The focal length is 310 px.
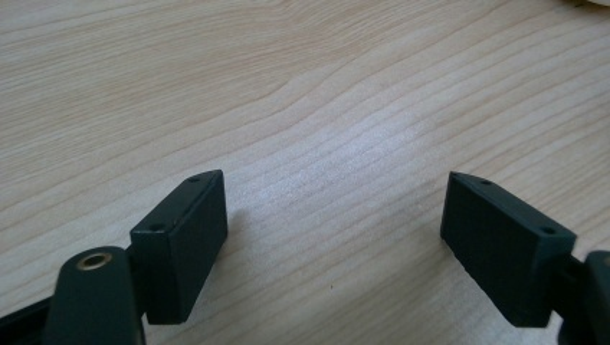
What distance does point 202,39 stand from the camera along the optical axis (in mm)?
147

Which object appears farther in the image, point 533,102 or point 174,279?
point 533,102

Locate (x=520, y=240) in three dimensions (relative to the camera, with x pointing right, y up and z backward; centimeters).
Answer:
(4.6, -1.5, -6.6)

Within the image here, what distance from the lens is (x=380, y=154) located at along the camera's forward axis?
0.397 ft

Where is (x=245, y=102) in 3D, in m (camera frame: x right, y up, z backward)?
(-0.025, 0.030, -0.131)

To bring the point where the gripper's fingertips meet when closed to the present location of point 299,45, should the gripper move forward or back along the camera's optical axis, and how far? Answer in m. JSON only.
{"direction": "forward", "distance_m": 0.033}

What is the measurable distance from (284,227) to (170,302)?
49 mm

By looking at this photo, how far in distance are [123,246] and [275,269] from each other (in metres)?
0.052

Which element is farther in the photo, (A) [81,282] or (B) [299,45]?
(B) [299,45]

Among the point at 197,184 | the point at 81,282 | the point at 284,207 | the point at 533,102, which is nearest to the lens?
the point at 81,282

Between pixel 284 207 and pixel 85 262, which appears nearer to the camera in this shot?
pixel 85 262

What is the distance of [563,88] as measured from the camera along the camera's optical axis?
13.6cm

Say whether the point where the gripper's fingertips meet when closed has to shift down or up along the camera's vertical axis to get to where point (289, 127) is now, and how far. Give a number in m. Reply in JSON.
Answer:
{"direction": "up", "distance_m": 0.026}

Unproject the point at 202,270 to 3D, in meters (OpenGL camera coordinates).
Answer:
(-0.025, -0.024, -0.075)

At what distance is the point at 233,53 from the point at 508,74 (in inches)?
4.92

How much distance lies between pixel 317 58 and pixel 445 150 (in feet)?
0.227

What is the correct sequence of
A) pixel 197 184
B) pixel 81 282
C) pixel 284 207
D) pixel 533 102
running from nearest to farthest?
pixel 81 282
pixel 197 184
pixel 284 207
pixel 533 102

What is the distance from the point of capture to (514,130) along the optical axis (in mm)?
126

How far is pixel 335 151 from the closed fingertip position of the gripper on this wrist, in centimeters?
1.8

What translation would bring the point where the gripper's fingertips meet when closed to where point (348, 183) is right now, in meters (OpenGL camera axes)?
(0.007, 0.004, -0.002)

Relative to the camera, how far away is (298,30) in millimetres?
151

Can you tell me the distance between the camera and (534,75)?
0.139 metres

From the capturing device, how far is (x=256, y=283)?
10.0cm

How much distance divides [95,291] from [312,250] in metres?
0.065

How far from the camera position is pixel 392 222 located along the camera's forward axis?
109 millimetres

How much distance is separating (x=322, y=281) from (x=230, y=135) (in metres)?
0.065

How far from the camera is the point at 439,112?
5.12 inches
